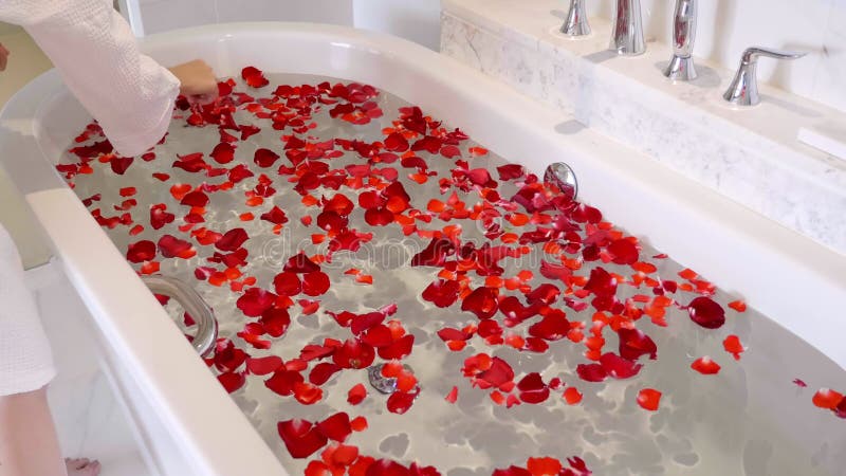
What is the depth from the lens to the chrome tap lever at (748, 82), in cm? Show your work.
Edge pixels: (723, 98), (807, 53)
Physical span across the view ≈ 16.8 cm
Apparent span = √((807 - 723)² + (98 - 53)²) = 95 px
Focal length ≈ 840 px
Depth = focal length · physical span / apparent span = 840 · 16.8 / 95 = 148.5 cm
